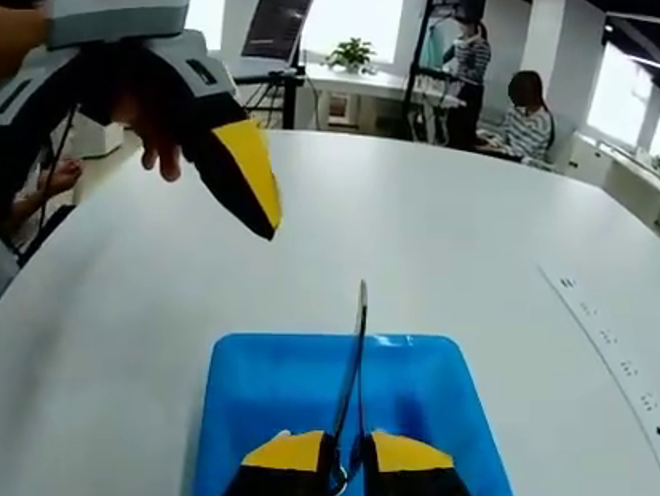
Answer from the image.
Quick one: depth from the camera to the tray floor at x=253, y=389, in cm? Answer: 16.5
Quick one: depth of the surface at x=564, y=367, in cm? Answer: 21.4
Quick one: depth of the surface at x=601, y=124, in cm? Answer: 332.6
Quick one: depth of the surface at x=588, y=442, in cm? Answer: 15.4
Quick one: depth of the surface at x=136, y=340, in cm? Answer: 20.3
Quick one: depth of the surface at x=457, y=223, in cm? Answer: 40.0
